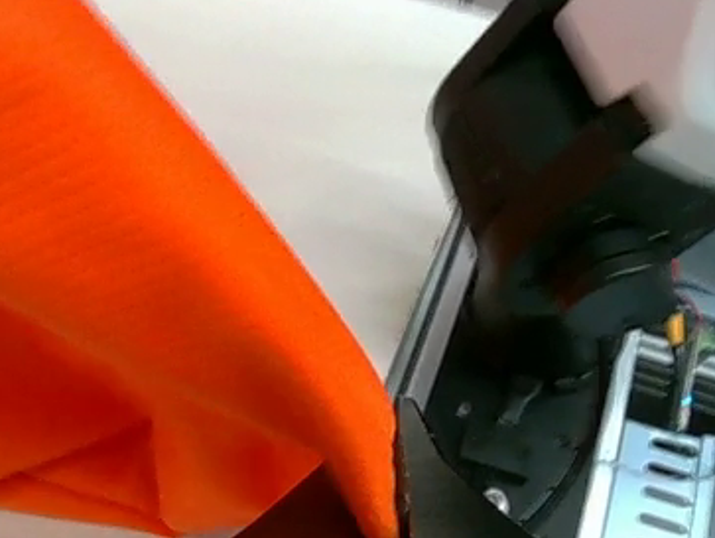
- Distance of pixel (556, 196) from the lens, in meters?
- 0.204 meters
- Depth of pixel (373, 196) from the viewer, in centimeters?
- 37.8 centimeters
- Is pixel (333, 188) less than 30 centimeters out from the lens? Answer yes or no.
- no
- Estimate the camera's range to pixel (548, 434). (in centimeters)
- 30.2 centimeters
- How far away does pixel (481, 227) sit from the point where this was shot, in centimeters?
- 22.7 centimeters
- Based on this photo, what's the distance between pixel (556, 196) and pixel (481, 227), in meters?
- 0.029 meters
